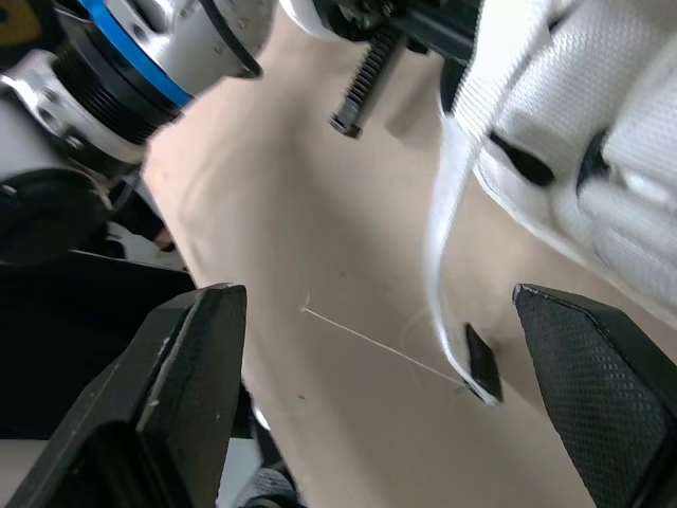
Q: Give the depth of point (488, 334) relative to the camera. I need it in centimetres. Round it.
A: I'd say 13 cm.
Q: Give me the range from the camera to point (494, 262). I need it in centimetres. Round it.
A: Maybe 14 cm.
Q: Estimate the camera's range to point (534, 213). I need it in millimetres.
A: Approximately 109 mm.
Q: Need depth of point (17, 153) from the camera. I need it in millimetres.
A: The depth is 187 mm.
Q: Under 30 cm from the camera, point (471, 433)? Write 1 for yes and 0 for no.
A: 1
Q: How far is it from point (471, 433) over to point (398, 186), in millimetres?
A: Roughly 97 mm.
